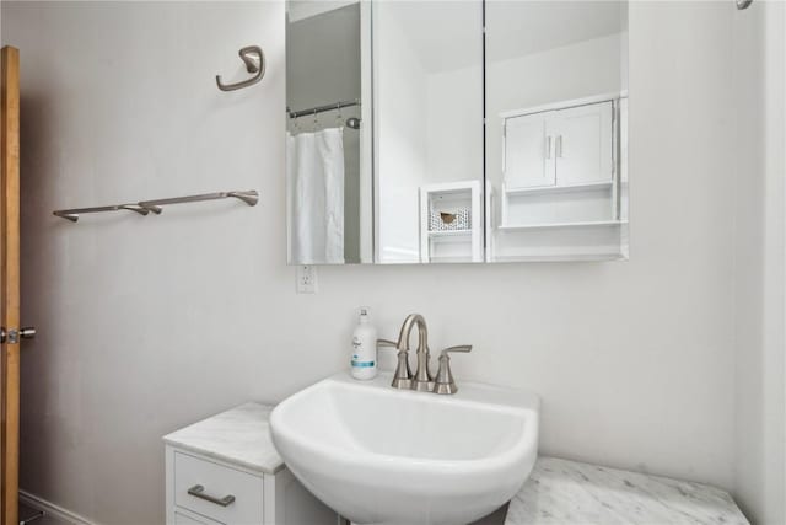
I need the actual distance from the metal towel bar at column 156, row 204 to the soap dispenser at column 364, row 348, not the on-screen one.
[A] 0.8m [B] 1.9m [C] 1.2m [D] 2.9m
[A] 0.8m
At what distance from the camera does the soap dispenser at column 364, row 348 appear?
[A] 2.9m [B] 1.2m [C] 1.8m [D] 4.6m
[B] 1.2m
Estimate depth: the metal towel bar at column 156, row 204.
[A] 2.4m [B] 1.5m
[B] 1.5m
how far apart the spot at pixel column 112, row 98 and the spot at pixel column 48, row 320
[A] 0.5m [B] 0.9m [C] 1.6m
[B] 0.9m
